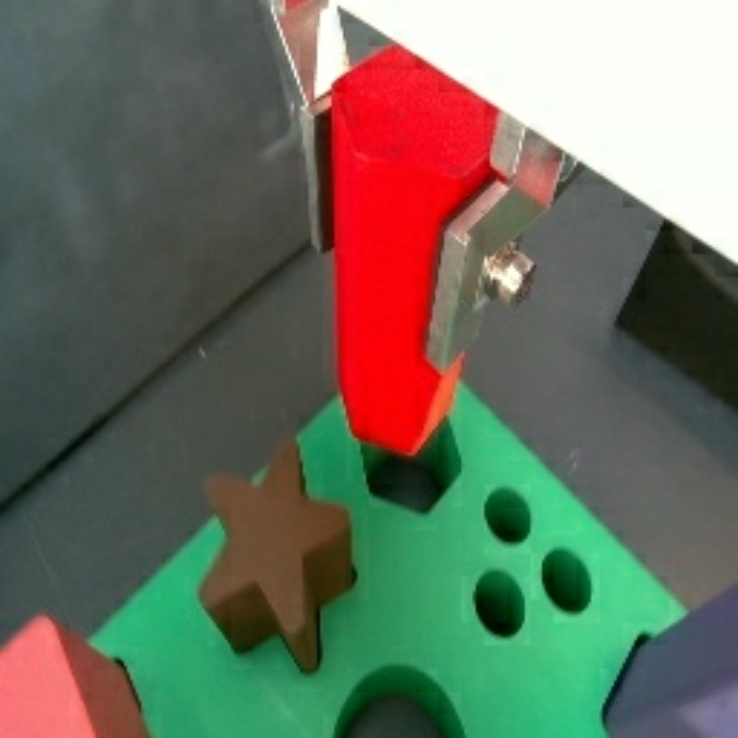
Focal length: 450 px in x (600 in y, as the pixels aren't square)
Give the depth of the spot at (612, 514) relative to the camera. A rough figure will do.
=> 26cm
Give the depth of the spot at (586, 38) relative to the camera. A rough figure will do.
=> 6cm
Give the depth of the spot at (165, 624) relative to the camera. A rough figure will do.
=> 19cm
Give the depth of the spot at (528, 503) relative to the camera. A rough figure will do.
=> 21cm
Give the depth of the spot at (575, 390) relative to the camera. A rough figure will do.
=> 31cm
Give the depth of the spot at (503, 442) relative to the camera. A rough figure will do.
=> 23cm
